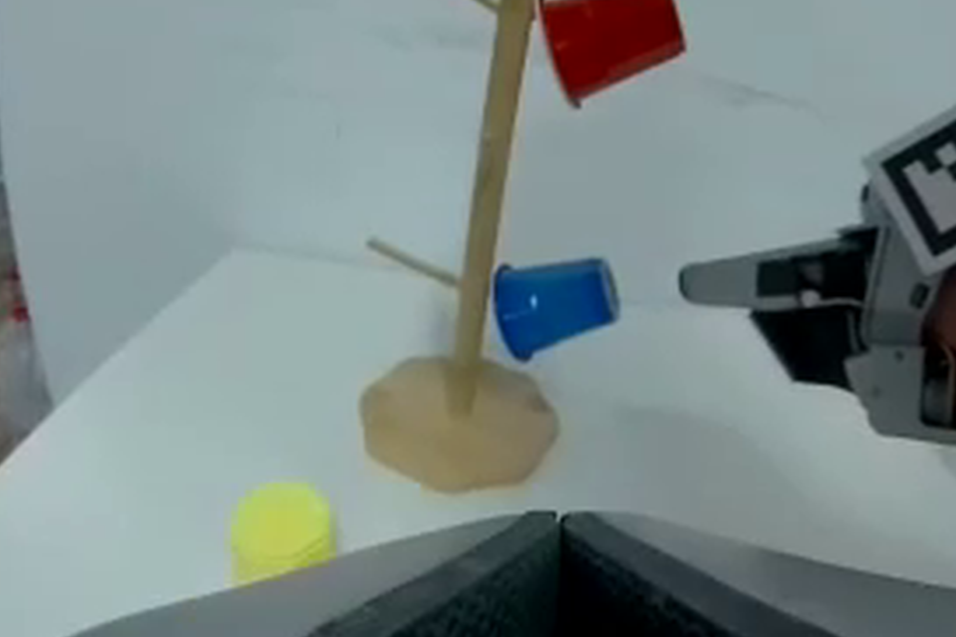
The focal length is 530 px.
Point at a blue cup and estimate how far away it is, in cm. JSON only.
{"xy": [544, 306], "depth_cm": 35.7}
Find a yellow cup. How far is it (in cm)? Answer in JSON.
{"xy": [278, 530], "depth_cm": 21.6}
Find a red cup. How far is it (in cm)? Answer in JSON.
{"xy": [607, 36], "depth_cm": 28.7}
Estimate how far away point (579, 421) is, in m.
0.45
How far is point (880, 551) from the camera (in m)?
0.34
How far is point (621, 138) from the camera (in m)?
0.60
